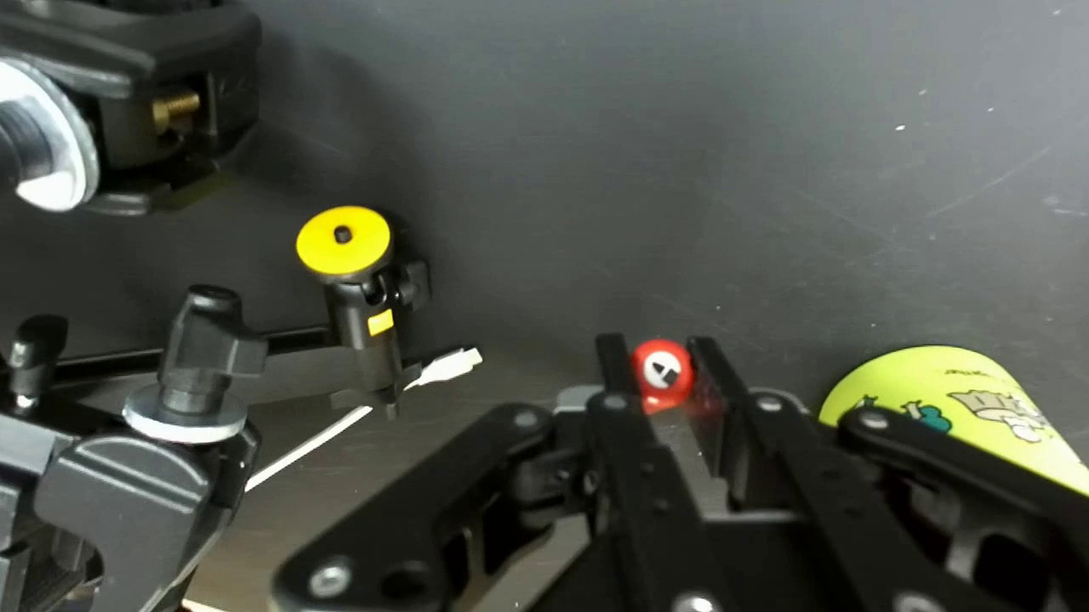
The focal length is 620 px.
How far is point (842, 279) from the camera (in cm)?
25.6
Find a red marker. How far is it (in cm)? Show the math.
Location: (659, 358)
Opposite edges: (656, 339), (673, 406)
Span in pixels = sqrt((673 - 656)**2 + (406 - 339)**2) = 69 px
Physical span ~ 1.8 cm
Depth = focal length * physical span / span in pixels = 620 * 1.8 / 69 = 16.2 cm
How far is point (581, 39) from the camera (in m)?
0.220
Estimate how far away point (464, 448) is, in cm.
11.1
